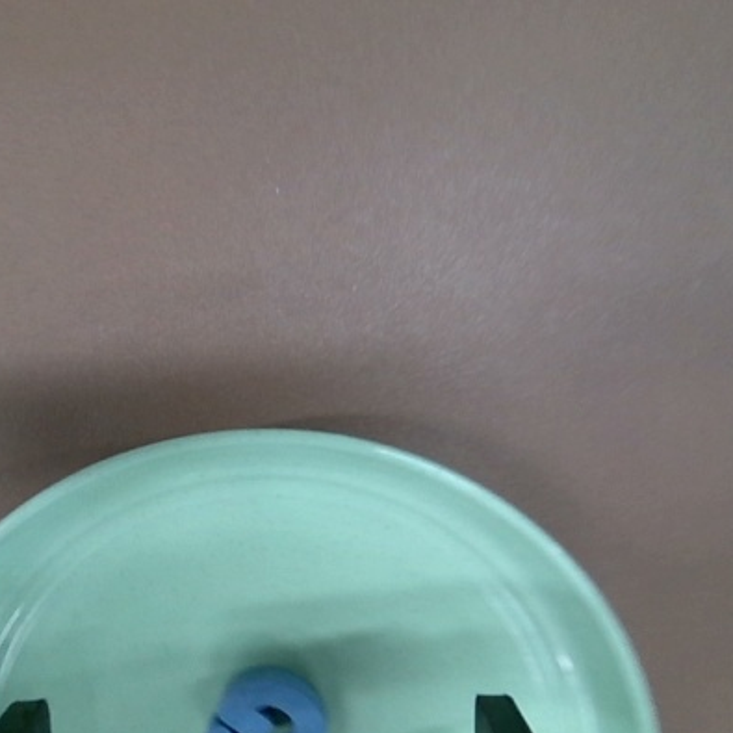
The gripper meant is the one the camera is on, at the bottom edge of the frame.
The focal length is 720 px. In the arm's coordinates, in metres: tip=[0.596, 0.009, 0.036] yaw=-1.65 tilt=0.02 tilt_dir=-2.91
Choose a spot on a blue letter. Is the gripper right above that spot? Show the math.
Blue letter: at (266, 724)
Where the gripper would land: (269, 649)
Offset right in the picture: about -0.001 m
Offset up in the picture: about -0.017 m
Picture right, in the arm's axes = (cos(yaw), sin(yaw)) = (cos(-1.65), sin(-1.65)) = (-0.079, -0.997)
Picture up, in the arm's axes = (-sin(yaw), cos(yaw)) = (0.997, -0.079)
Move = offset right * picture right + offset up * picture up = -0.001 * (-0.079, -0.997) + (-0.017) * (0.997, -0.079) = (-0.017, 0.002) m
Target = tip + move = (0.596, 0.009) + (-0.017, 0.002) = (0.579, 0.011) m
Length of the move = sqrt((-0.017)^2 + 0.002^2) = 0.017 m
Lined up (within 0.02 m)? 0.017 < 0.02, so yes
